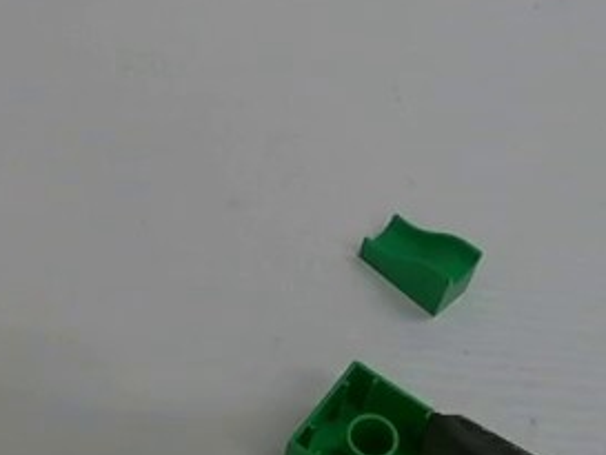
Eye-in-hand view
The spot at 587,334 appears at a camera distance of 272 millimeters.
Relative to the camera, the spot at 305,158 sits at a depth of 305 millimeters.
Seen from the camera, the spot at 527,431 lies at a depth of 247 millimeters.
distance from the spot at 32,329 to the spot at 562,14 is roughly 248 millimeters
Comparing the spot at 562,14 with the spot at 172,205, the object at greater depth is the spot at 562,14.
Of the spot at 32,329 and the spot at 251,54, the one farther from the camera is the spot at 251,54.
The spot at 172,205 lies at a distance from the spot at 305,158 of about 50 millimeters.
